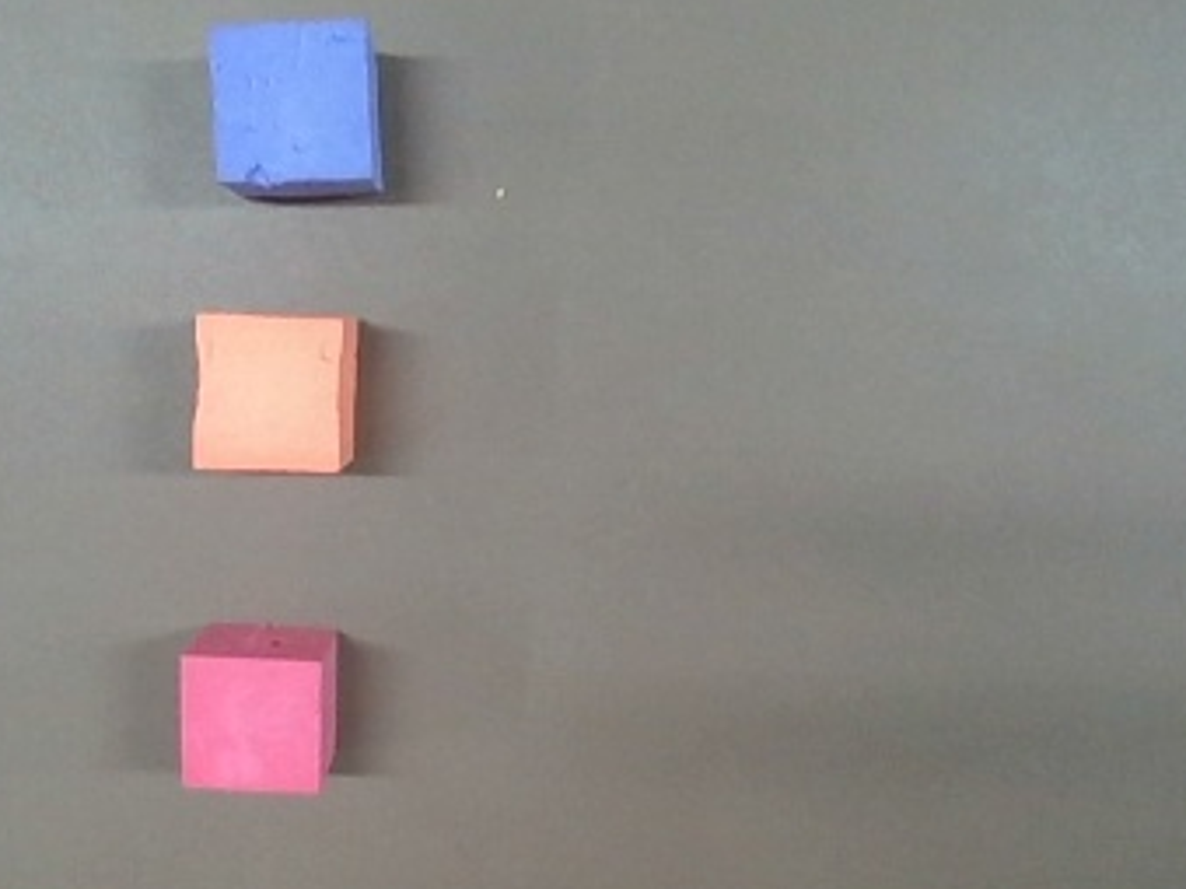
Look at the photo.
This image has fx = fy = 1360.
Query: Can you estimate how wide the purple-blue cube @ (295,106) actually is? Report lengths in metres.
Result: 0.065 m
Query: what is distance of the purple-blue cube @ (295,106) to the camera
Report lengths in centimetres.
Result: 52.2 cm
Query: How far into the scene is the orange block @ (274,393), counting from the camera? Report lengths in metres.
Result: 0.543 m
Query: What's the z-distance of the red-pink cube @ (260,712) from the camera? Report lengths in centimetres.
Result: 57.2 cm
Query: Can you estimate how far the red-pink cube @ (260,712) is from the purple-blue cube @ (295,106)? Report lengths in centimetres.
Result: 24.3 cm
